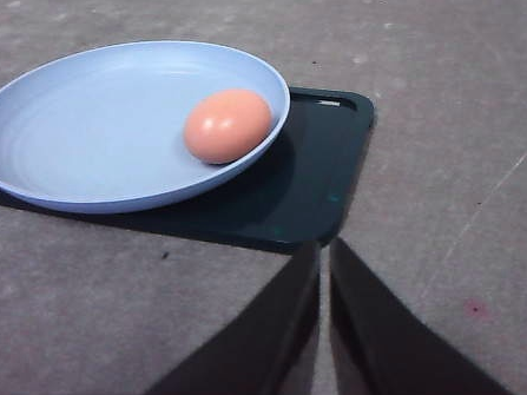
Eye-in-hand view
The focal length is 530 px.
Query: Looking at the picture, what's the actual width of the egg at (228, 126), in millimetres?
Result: Somewhere near 56 mm.
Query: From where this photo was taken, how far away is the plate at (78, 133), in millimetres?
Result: Depth: 361 mm.
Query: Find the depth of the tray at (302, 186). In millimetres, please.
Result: Approximately 320 mm.
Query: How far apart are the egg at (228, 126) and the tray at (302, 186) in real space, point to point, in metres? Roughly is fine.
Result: 0.06 m or so.
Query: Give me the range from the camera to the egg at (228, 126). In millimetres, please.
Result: I'd estimate 312 mm.
